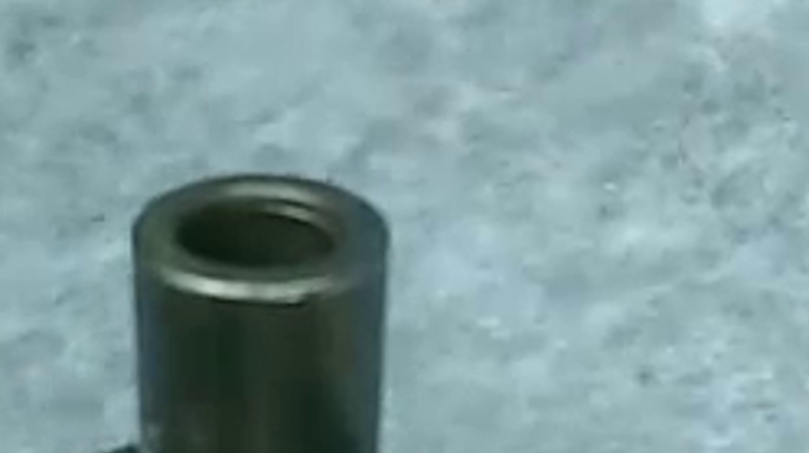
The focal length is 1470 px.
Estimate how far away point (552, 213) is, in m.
0.14
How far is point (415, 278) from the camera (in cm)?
14.6
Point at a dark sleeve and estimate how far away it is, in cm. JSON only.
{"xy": [256, 314], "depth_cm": 9.8}
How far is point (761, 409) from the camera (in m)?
0.14
